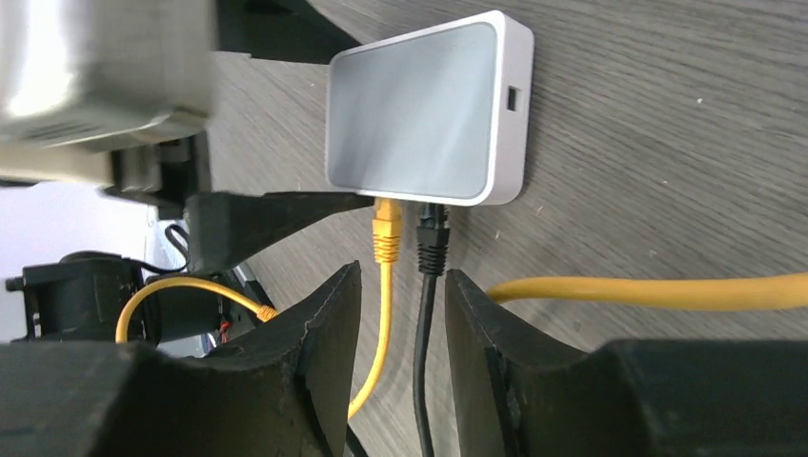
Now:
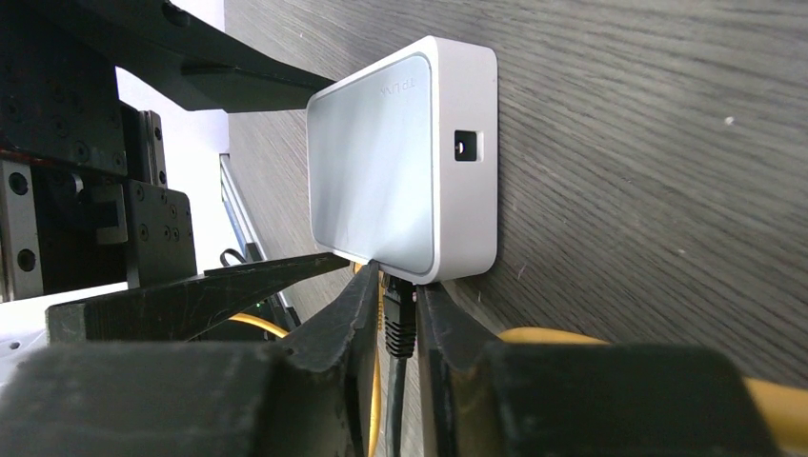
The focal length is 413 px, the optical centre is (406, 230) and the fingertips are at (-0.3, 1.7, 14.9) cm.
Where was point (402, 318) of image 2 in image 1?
[439, 241]
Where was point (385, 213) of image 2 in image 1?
[434, 151]
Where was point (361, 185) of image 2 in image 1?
[406, 129]
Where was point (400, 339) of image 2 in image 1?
[436, 259]
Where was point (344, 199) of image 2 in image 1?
[379, 145]
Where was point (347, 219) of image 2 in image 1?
[381, 162]
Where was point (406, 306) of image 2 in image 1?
[443, 231]
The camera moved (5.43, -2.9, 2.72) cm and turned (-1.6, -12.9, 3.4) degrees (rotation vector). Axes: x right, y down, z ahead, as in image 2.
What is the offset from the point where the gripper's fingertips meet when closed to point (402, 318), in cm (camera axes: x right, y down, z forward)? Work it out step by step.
Same point in image 1: (439, 241)
Lens distortion: small
Corrected for the turn = (439, 241) rotated by (1.6, 12.9, -3.4) degrees = (536, 225)
Parallax in x = 536 - 402 = 134 px
Pixels from centre = 536 - 406 = 130 px
Depth = (focal length * move right - pixels from centre * move ahead) / parallax = (413 * 5.43 - 130 * 2.72) / 134 = (2242.59 - 353.6) / 134 = 1888.99 / 134 = 14.1 cm
Right of the camera = (x - centre x) * depth / focal length = (402 - 406) * 14.1 / 413 = -0.1 cm
Down from the camera = (y - centre y) * depth / focal length = (318 - 230) * 14.1 / 413 = 3.0 cm
Offset = (right, down, depth) - fingertips = (-0.1, 3.0, 14.1) - (-0.3, 1.7, 14.9) = (0.2, 1.3, -0.8) cm
Between the fingers? yes
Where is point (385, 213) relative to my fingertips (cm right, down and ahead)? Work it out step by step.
Same point in image 1: (434, 151)
Lens distortion: small
Corrected for the turn = (434, 151) rotated by (1.6, 12.9, -3.4) degrees = (526, 131)
Parallax in x = 526 - 385 = 141 px
Pixels from centre = 526 - 406 = 120 px
Depth = (focal length * move right - pixels from centre * move ahead) / parallax = (413 * 5.43 - 120 * 2.72) / 141 = (2242.59 - 326.4) / 141 = 1916.19 / 141 = 13.6 cm
Right of the camera = (x - centre x) * depth / focal length = (385 - 406) * 13.6 / 413 = -0.7 cm
Down from the camera = (y - centre y) * depth / focal length = (213 - 230) * 13.6 / 413 = -0.6 cm
Offset = (right, down, depth) - fingertips = (-0.7, -0.6, 13.6) - (-0.3, 1.7, 14.9) = (-0.4, -2.3, -1.3) cm
Between the fingers? no
